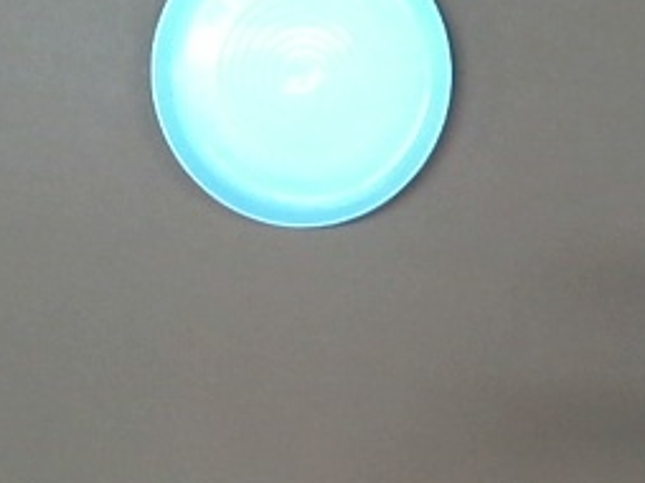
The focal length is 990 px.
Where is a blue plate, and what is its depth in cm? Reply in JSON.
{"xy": [303, 57], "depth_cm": 60.6}
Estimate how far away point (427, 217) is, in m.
0.629
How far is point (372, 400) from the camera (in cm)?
65.2
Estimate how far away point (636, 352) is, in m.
0.639
